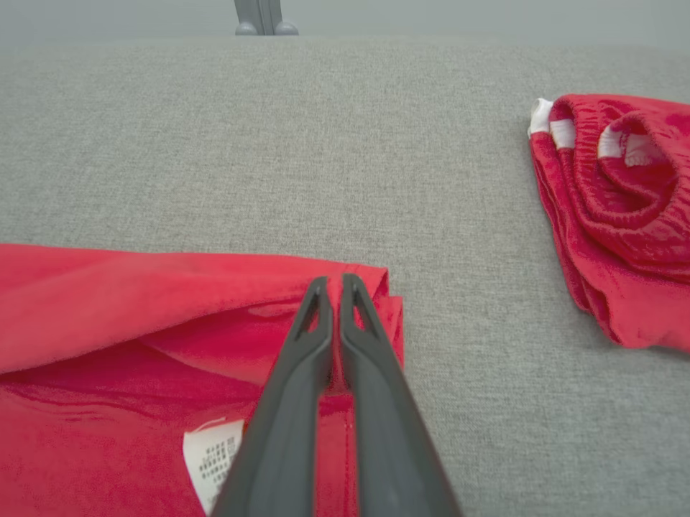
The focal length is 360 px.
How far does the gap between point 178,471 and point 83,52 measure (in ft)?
1.230

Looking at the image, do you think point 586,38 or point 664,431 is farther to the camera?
point 586,38

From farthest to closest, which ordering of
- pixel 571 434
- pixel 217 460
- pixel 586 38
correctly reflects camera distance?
1. pixel 586 38
2. pixel 571 434
3. pixel 217 460

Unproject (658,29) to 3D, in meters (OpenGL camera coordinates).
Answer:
(0.489, 0.359, -0.554)

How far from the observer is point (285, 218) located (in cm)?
20.4

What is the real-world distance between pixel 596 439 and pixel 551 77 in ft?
0.869

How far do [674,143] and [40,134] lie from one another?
0.386 metres

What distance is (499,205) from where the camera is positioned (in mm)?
215

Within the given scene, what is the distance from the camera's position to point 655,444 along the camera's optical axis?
15.9 cm

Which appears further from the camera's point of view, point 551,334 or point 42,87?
point 42,87

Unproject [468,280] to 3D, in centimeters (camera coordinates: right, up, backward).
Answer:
(6.4, -1.1, -19.1)

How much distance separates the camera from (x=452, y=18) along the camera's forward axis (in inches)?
22.02

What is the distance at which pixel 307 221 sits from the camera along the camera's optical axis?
20.4 cm

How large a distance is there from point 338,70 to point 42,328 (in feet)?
0.870

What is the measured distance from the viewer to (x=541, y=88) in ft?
0.914

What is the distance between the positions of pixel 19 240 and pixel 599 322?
1.036 ft

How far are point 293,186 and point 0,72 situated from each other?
323 mm

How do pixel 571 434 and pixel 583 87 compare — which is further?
pixel 583 87

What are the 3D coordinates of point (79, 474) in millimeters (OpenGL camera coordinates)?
(-113, -92, -139)

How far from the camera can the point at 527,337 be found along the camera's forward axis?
178mm

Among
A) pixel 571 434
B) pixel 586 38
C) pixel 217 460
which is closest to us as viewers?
pixel 217 460

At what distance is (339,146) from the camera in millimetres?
234

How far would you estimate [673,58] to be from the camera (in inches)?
13.08
